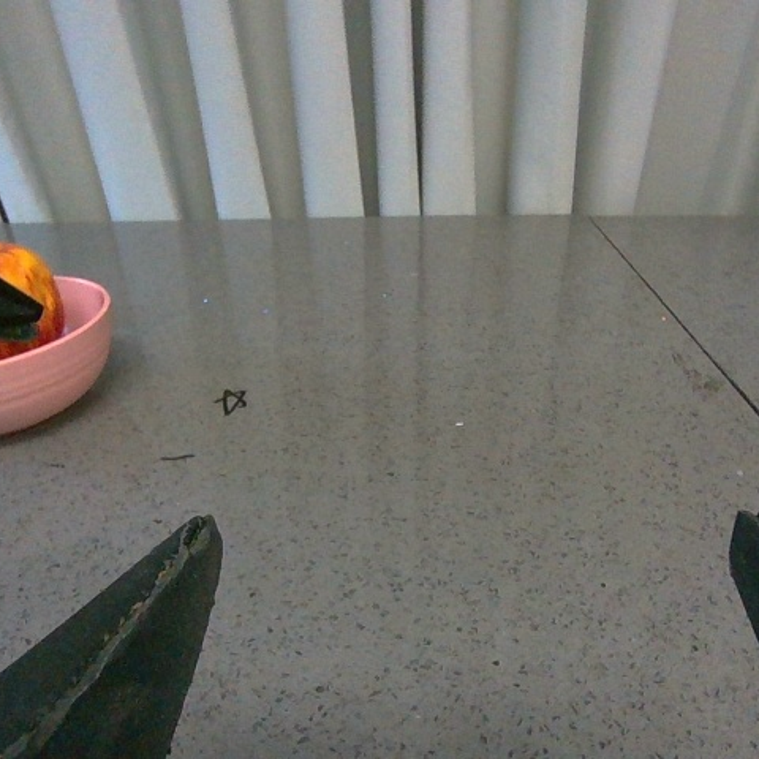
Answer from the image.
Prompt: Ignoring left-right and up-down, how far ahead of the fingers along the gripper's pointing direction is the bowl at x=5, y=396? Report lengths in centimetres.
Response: Roughly 18.6 cm.

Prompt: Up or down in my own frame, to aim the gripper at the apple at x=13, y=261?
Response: You'd move down.

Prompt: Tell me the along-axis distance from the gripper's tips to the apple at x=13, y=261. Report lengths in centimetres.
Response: 25.8 cm along the approach axis.

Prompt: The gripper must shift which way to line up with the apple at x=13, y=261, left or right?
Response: Left, I think.

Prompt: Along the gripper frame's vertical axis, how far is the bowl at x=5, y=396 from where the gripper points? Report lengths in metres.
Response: It's 0.088 m down.

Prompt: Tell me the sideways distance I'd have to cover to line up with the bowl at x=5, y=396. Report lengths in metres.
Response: About 0.205 m left, I think.

